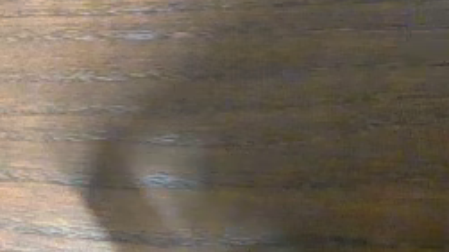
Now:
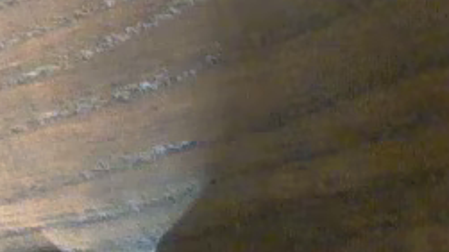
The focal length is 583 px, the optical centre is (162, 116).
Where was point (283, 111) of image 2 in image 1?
[446, 237]
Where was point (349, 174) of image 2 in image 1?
out of view
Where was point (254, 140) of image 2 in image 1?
out of view
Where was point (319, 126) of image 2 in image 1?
out of view
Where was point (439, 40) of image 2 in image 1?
out of view
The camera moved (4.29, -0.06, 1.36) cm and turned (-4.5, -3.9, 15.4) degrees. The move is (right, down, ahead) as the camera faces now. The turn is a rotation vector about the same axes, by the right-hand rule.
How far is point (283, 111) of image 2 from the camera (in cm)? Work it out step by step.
Match in image 1: (446, 237)
Lens distortion: small
Without the rotation = (446, 237) rotated by (4.5, 3.9, -15.4) degrees = (511, 107)
Shift in x = 511 − 283 = 228 px
Pixels from centre = 511 − 162 = 349 px
Depth = (focal length × move right − pixels from centre × move ahead) ÷ shift = (583 × 4.29 − 349 × 1.36) ÷ 228 = (2501.07 − 474.64) ÷ 228 = 2026.43 ÷ 228 = 8.9 cm
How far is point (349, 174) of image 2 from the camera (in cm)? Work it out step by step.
Match in image 1: out of view, so can't triangulate
Depth by eye ≈ 8.5 cm
